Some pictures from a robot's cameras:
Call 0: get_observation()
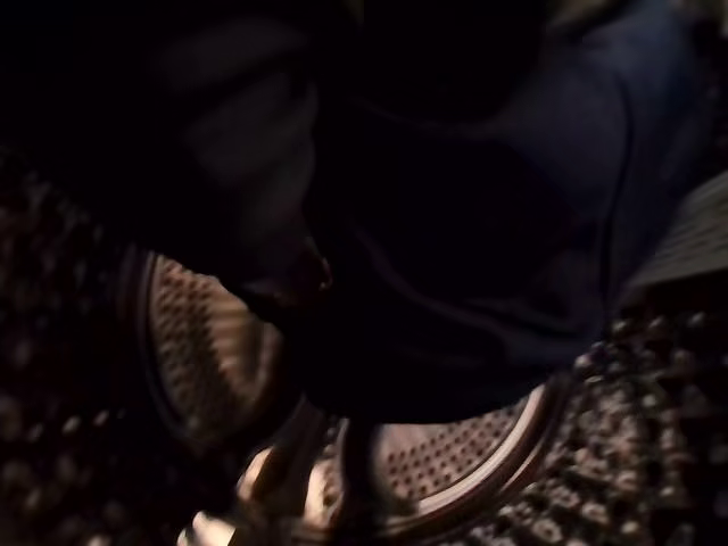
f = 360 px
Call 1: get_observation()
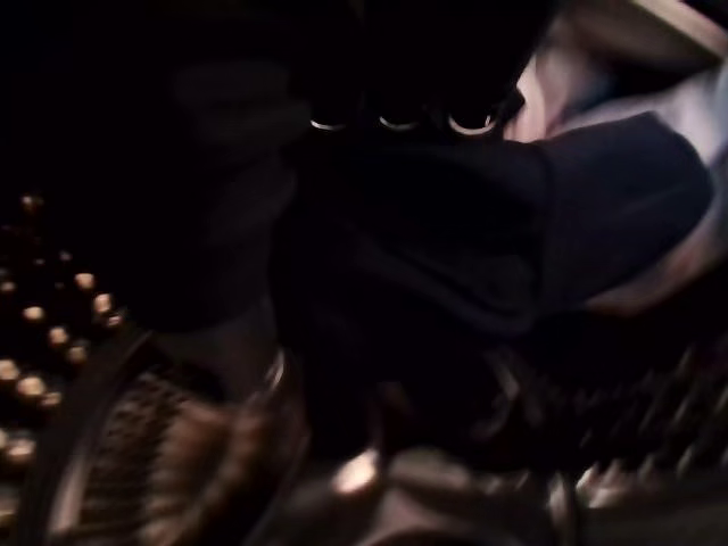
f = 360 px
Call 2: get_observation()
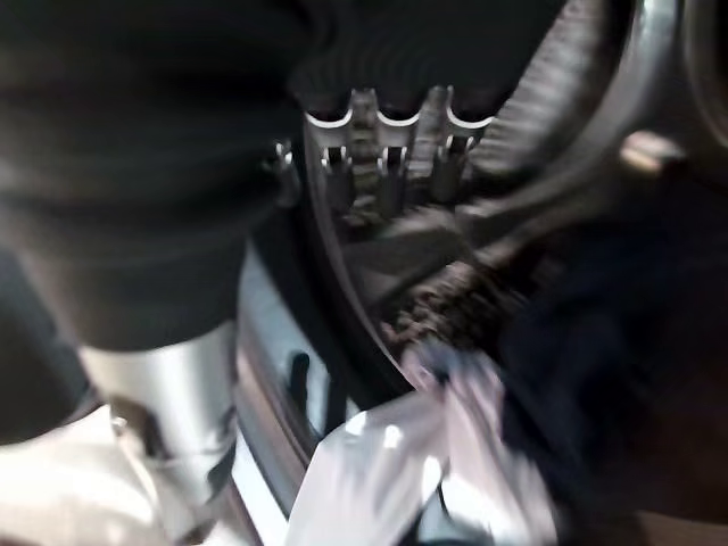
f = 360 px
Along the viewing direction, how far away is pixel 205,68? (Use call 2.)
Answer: 0.048 meters
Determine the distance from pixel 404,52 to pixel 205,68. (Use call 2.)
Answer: 0.032 meters
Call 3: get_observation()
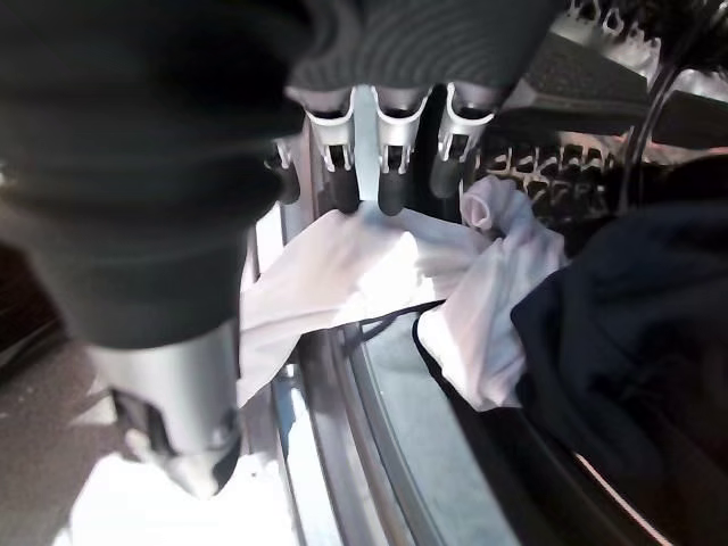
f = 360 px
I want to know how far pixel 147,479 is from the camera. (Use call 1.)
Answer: 0.149 meters
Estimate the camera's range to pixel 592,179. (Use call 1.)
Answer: 0.115 meters
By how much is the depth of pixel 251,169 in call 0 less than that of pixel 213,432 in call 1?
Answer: 0.073 meters
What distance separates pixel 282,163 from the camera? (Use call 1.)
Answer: 0.067 meters
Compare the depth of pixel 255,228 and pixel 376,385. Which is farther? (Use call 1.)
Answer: pixel 376,385
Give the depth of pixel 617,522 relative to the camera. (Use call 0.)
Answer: 0.321 meters
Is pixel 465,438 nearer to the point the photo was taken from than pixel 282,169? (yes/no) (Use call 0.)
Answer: no
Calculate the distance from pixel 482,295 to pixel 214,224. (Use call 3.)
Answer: 0.160 meters
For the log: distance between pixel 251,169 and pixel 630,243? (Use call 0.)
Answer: 0.115 meters
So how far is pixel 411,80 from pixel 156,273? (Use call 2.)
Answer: 0.059 meters
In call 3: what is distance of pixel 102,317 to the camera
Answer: 0.065 meters
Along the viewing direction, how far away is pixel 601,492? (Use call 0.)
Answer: 0.347 meters
